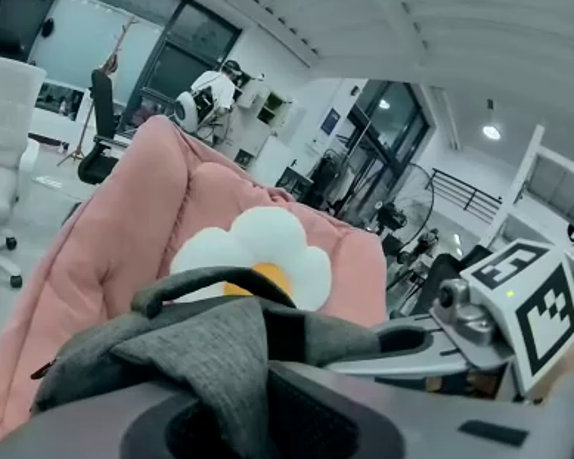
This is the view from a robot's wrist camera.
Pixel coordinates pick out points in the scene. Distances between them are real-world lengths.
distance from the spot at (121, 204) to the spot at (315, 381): 339 mm
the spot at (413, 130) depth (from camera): 6178 mm
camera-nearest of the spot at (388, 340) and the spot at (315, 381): The spot at (315, 381)
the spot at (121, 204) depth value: 277 mm
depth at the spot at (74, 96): 2037 mm
